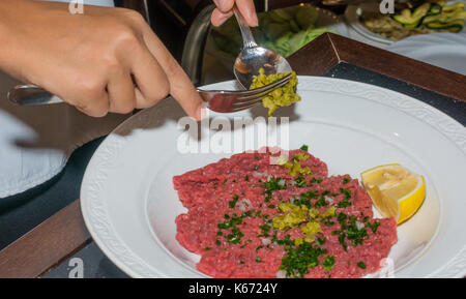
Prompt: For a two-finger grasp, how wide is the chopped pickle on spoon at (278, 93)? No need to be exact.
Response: 4 centimeters, roughly.

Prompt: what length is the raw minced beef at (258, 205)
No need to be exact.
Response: I'd say 16 centimeters.

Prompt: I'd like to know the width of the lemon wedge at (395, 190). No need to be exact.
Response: Just about 4 centimeters.

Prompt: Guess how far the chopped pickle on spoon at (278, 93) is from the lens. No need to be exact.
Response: It's roughly 62 centimeters from the lens.

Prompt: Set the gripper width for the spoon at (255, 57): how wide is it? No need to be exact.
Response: About 4 centimeters.

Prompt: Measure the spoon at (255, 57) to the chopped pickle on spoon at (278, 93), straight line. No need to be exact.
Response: The distance is about 8 centimeters.

